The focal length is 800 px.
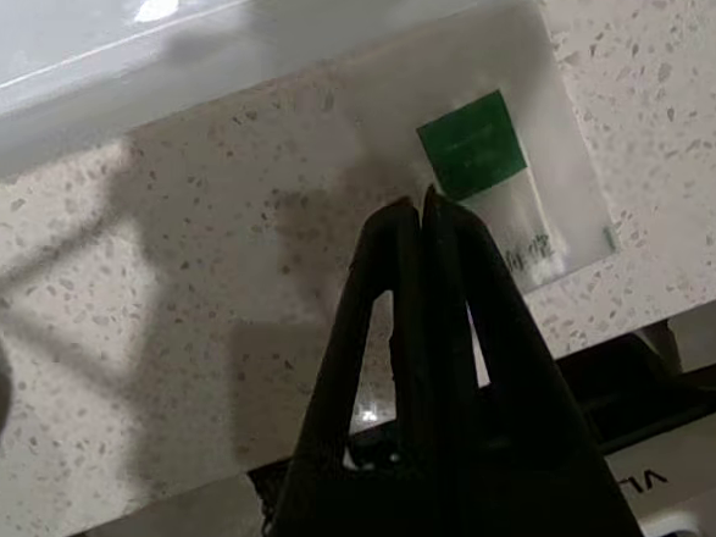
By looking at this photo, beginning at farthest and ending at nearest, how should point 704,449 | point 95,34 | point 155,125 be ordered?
point 704,449 → point 95,34 → point 155,125

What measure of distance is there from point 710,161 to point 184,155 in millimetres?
176

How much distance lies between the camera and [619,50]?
254 millimetres

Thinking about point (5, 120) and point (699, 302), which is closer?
point (699, 302)

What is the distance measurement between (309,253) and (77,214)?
74mm

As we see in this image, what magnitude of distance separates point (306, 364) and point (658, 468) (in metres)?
0.215

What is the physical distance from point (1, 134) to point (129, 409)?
0.464ft

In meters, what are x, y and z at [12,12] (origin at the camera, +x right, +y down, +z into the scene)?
(-0.148, -0.110, 0.339)

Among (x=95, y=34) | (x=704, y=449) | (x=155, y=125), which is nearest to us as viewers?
(x=155, y=125)

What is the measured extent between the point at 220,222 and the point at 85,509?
0.388ft

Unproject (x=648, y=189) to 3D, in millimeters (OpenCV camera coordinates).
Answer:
(99, -27, 272)

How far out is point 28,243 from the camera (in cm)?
24.9

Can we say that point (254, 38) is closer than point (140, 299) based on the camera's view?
No

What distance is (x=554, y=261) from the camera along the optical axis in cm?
27.4

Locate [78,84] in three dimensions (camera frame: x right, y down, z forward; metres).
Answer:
(-0.125, -0.082, 0.355)

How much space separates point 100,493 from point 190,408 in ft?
0.154

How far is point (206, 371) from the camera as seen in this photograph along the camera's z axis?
27.3 centimetres

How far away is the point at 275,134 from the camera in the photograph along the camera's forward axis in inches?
9.76

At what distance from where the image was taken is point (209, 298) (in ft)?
0.866

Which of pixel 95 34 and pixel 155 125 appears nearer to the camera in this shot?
pixel 155 125

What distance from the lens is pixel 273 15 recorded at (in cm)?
36.0

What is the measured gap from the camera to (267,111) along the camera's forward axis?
0.245 metres

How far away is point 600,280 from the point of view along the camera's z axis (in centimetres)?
28.1
